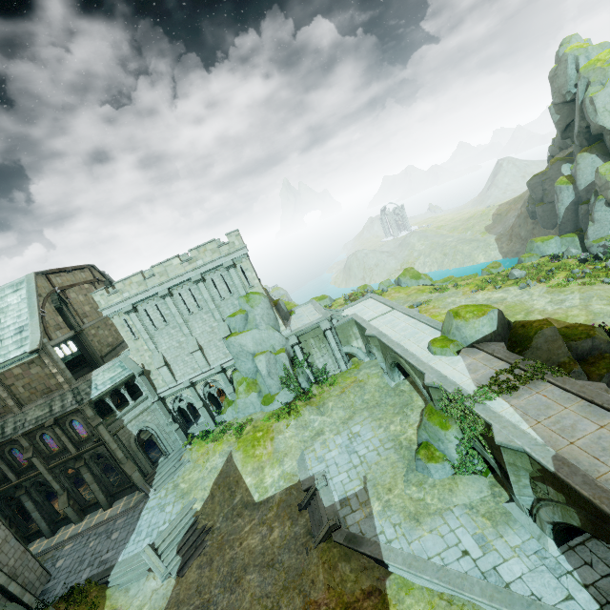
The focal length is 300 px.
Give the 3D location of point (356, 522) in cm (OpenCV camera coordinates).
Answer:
(281, 1179, 1652)

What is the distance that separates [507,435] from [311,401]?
1830 cm

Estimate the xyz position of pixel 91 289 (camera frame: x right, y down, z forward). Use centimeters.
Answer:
(-2416, -178, 3459)

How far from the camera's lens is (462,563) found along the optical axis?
1303 centimetres

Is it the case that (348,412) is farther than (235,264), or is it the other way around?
(235,264)

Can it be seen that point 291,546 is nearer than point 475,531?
No

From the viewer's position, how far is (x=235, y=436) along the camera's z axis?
89.1ft

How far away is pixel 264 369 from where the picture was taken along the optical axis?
2727 centimetres

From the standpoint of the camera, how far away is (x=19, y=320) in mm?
25234

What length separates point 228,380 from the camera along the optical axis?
29.8m

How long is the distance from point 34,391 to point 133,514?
12.9 m

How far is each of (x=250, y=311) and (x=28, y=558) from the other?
23.3 m

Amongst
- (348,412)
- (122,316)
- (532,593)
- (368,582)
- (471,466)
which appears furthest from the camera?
(122,316)

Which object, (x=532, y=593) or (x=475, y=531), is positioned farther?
(x=475, y=531)

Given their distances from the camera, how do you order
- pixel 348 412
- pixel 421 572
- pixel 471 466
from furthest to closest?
pixel 348 412
pixel 471 466
pixel 421 572

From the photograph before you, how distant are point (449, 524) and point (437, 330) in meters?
11.7

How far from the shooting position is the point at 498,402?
45.7ft

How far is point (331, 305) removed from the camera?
48.9 m

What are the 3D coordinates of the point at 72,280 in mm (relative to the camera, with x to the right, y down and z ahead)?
(-24314, -2546, 31953)

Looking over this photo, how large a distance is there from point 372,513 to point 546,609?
7.64m

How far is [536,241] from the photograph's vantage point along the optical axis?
3703 cm

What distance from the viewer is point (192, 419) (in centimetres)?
3338

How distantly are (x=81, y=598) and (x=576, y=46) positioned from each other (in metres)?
68.1
